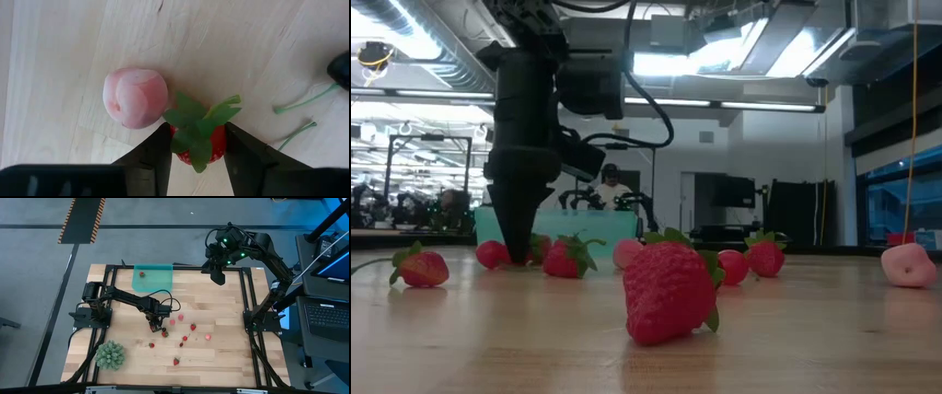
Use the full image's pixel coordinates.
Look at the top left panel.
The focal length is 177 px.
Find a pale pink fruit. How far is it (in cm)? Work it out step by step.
Location: (135, 98)
Endpoints: (102, 96), (167, 101)
Span in the image = sqrt((167 - 102)^2 + (101 - 96)^2) = 65 px
Physical span ≈ 3.3 cm
Depth = focal length * physical span / span in the image = 177 * 3.3 / 65 = 9.0 cm
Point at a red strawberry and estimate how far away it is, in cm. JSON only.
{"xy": [199, 142], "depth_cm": 9.1}
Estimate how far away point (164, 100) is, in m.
0.09
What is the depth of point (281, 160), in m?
0.06
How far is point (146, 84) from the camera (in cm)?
8.3
